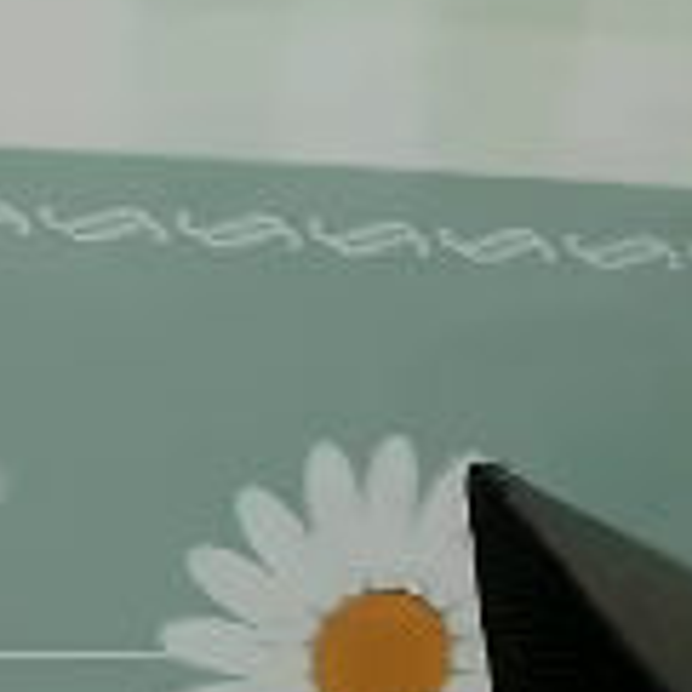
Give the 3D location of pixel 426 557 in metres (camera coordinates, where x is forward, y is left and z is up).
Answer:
(0.371, -0.021, -0.056)

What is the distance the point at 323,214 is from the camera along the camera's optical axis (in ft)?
1.17

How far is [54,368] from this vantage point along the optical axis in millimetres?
344

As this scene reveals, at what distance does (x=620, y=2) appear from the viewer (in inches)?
14.36

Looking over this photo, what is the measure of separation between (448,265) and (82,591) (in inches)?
5.00

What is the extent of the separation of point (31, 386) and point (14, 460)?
0.02 meters

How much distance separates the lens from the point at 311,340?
0.36 meters

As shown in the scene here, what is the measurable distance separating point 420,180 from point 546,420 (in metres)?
0.07

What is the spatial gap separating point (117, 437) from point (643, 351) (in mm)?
142

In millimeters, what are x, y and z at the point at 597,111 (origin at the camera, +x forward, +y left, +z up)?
(367, -66, 62)

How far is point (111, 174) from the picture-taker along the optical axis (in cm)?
34.3

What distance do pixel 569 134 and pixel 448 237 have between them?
0.04m

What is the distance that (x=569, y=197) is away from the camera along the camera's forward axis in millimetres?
369

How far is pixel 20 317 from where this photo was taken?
341mm

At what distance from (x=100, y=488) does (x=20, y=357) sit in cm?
4.0

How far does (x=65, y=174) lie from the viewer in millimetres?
340

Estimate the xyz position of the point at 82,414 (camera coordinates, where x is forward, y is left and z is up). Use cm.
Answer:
(34.7, 6.7, -1.8)

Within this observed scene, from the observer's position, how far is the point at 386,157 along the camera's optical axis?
0.36 metres
